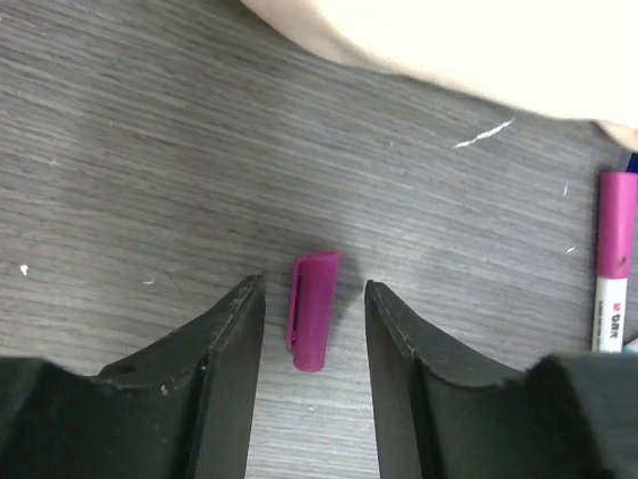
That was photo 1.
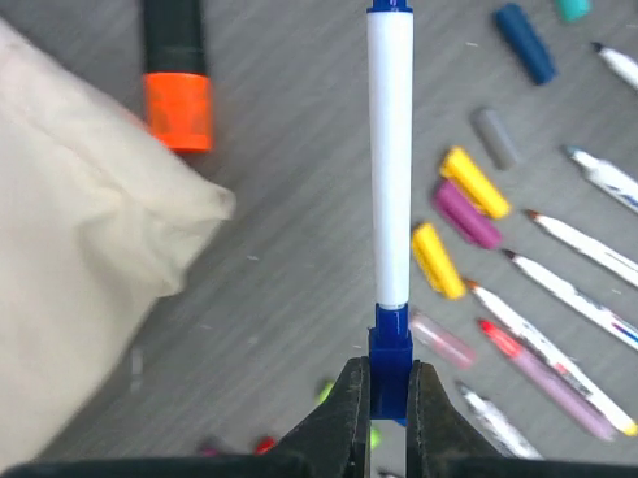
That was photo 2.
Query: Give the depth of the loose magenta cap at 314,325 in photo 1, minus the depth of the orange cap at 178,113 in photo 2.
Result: -0.076m.
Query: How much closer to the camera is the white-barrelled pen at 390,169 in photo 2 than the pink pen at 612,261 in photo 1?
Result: 0.054m.
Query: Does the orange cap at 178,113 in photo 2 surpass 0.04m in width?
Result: No.
